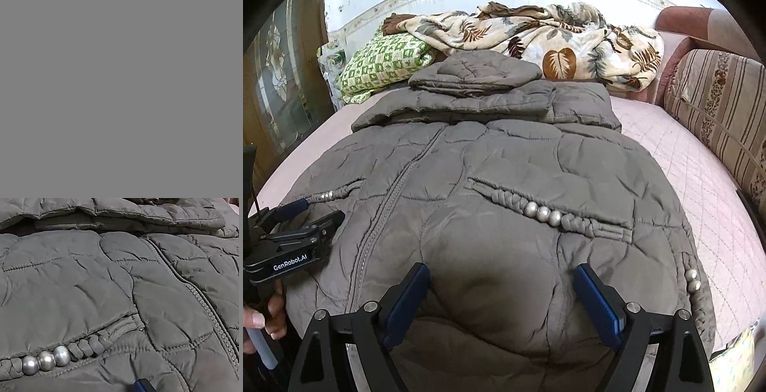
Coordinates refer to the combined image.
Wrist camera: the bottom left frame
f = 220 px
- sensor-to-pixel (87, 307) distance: 0.142 m
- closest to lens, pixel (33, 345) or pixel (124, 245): pixel (33, 345)
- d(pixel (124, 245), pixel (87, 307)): 0.106 m
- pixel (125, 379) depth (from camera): 0.110 m
